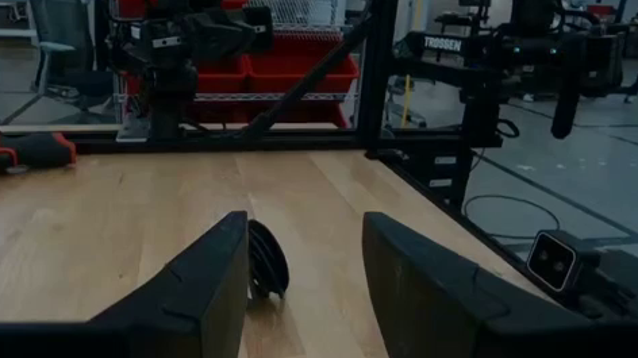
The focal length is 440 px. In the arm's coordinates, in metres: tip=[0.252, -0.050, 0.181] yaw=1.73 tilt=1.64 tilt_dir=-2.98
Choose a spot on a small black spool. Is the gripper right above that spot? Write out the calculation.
Small black spool: pixel (268, 262)
Spot straight below the gripper: below the image
Error right in the image ≈ -0.001 m
Error up in the image ≈ 0.233 m
Image right, in the arm's axes = (cos(yaw), sin(yaw)) = (cos(1.73), sin(1.73)) = (-0.159, 0.987)
Image up, in the arm's axes = (-sin(yaw), cos(yaw)) = (-0.987, -0.159)
Move = error right * image right + error up * image up = -0.001 * (-0.159, 0.987) + 0.233 * (-0.987, -0.159) = (-0.230, -0.038) m
Goal = tip + move = (0.252, -0.050) + (-0.230, -0.038) = (0.022, -0.088) m
Distance to move = sqrt((-0.230)^2 + (-0.038)^2) = 0.233 m
Lined up (within 0.02 m)? 0.233 >= 0.02, so no
